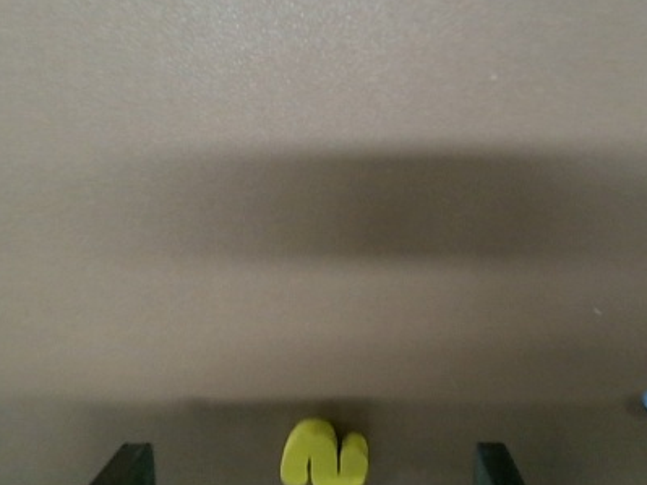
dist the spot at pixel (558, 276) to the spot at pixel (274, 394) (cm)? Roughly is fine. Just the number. 9
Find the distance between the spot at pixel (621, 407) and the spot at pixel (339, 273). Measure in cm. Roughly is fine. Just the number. 9
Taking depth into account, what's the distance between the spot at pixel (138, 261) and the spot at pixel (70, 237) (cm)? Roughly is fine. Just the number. 2
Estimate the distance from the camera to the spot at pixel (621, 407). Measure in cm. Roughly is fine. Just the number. 18
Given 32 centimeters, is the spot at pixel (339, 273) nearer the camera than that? Yes
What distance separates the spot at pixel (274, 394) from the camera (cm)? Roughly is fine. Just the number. 19
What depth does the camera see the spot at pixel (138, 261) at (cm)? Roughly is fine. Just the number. 18
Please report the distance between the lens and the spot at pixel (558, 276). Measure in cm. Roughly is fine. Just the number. 17
